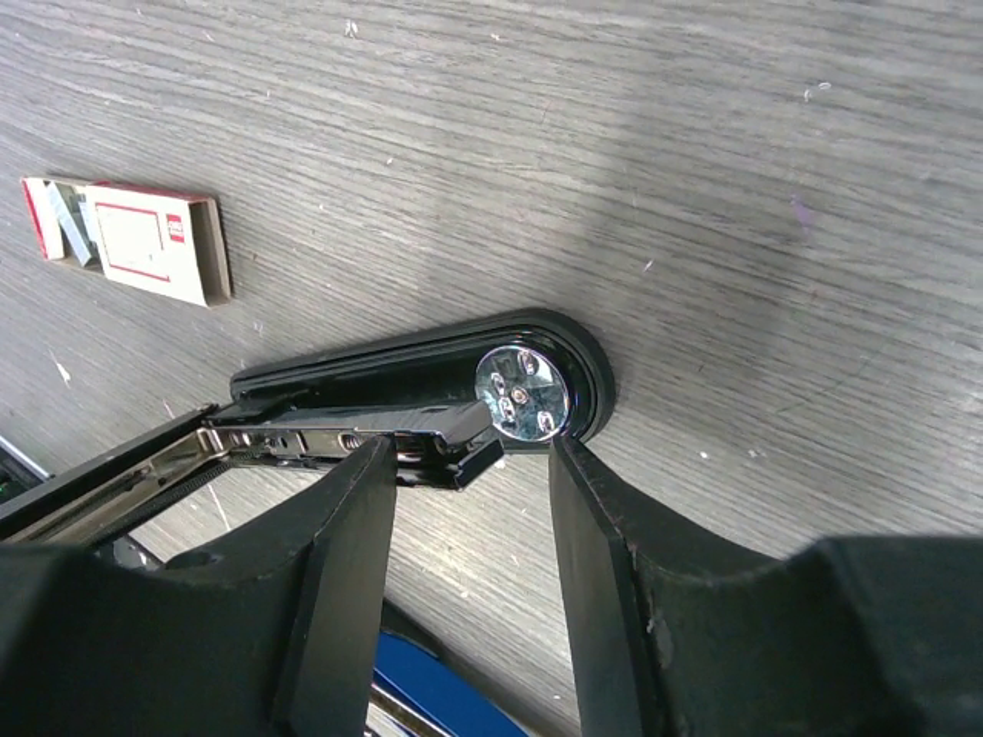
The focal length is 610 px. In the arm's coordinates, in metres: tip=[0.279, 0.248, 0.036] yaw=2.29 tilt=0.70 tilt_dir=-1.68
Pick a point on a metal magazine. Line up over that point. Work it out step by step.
Metal magazine: pixel (307, 438)
Where the gripper would land: (495, 429)
Offset right in the image ~ -0.063 m
Offset up in the image ~ -0.015 m
Image right, in the arm's axes = (cos(yaw), sin(yaw)) = (cos(2.29), sin(2.29)) = (-0.659, 0.752)
Image up, in the arm's axes = (-sin(yaw), cos(yaw)) = (-0.752, -0.659)
Move = offset right * image right + offset up * image up = -0.063 * (-0.659, 0.752) + (-0.015) * (-0.752, -0.659) = (0.053, -0.037) m
Goal = tip + move = (0.279, 0.248) + (0.053, -0.037) = (0.332, 0.211) m
Distance to move = sqrt(0.053**2 + (-0.037)**2) = 0.065 m
Already lined up (within 0.02 m)? 0.065 >= 0.02, so no
